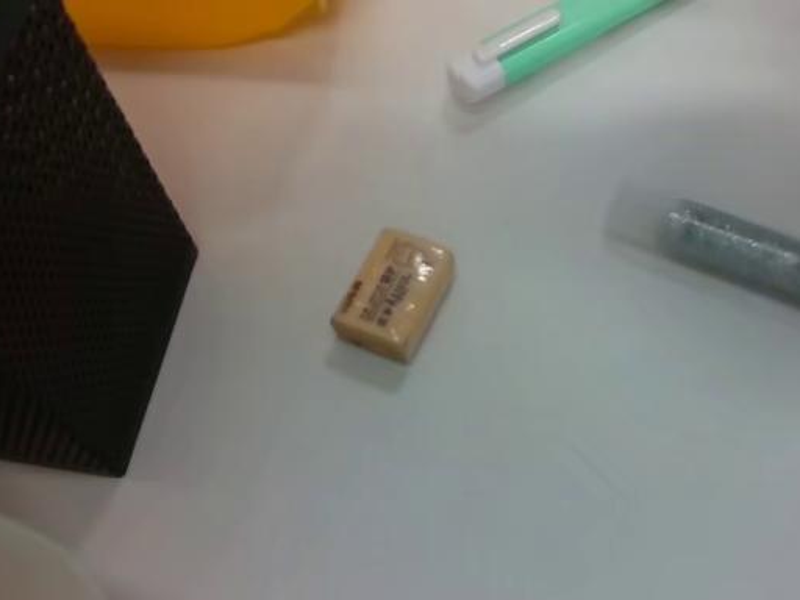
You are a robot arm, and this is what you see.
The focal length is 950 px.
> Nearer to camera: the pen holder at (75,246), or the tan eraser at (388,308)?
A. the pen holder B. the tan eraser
A
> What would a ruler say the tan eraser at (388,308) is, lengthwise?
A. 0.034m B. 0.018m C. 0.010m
A
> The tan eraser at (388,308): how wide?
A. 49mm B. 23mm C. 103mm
B
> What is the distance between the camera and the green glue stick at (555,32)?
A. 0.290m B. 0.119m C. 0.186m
A
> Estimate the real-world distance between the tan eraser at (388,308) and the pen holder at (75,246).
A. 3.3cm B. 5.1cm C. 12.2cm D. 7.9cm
D
